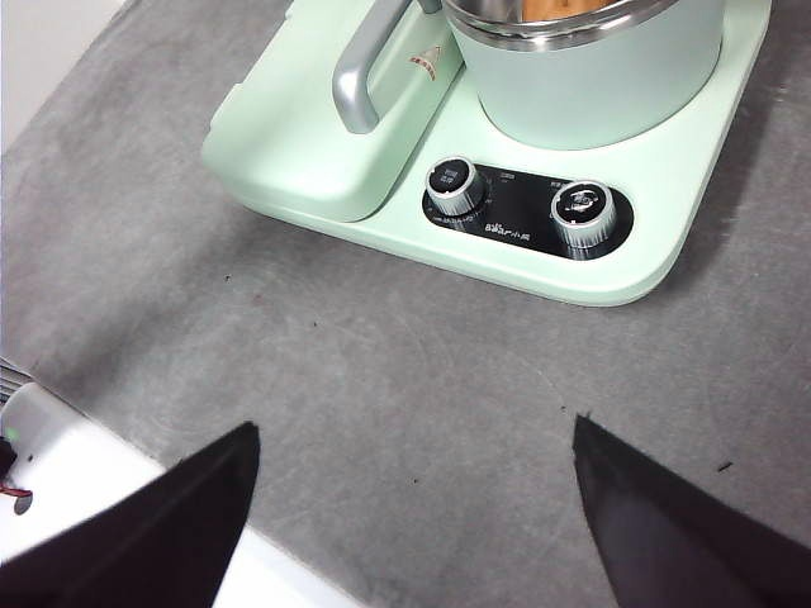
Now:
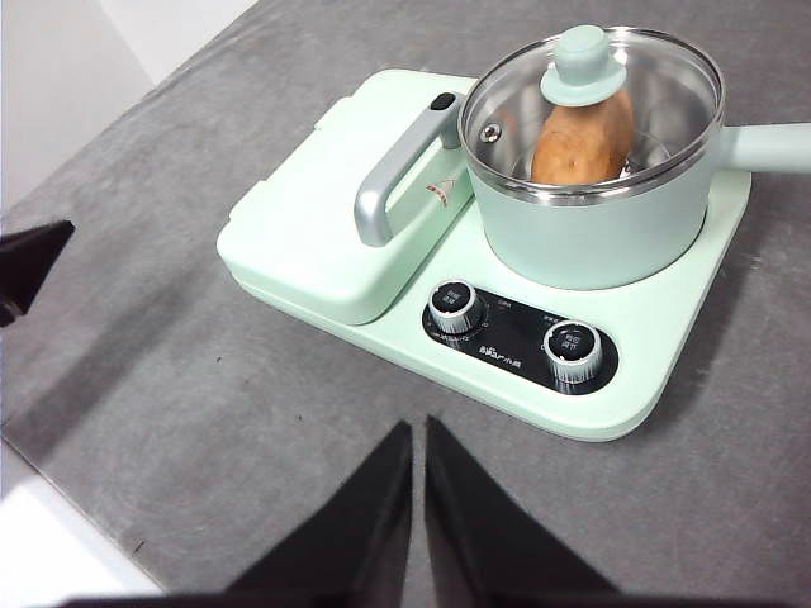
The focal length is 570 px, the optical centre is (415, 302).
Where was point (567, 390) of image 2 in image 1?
[580, 256]
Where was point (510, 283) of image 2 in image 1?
[511, 152]
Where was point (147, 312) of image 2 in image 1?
[150, 241]
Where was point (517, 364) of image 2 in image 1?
[526, 236]
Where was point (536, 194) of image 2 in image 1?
[531, 39]
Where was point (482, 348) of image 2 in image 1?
[487, 226]
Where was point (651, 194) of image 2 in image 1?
[657, 20]
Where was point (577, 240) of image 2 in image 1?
[578, 88]
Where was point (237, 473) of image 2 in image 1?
[261, 384]
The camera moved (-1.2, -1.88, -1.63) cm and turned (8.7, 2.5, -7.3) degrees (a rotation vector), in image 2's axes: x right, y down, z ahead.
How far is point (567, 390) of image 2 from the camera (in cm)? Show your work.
Match in image 1: (580, 256)
Lens distortion: small
Corrected for the turn = (580, 256) rotated by (-8.7, -2.5, 7.3) degrees = (553, 362)
Parallax in y = 362 - 390 = -28 px
Pixels from centre = 362 - 302 = 60 px
Depth = (focal length × move down - pixels from centre × move ahead) / parallax = (570 × (-1.88) - 60 × (-1.63)) / (-28) = (-1071.6 - (-97.8)) / (-28) = -973.8 / (-28) = 34.8 cm
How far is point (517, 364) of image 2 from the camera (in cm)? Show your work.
Match in image 1: (526, 236)
Lens distortion: small
Corrected for the turn = (526, 236) rotated by (-8.7, -2.5, 7.3) degrees = (502, 336)
Parallax in y = 336 - 364 = -28 px
Pixels from centre = 336 - 302 = 34 px
Depth = (focal length × move down - pixels from centre × move ahead) / parallax = (570 × (-1.88) - 34 × (-1.63)) / (-28) = (-1071.6 - (-55.42)) / (-28) = -1016.18 / (-28) = 36.3 cm
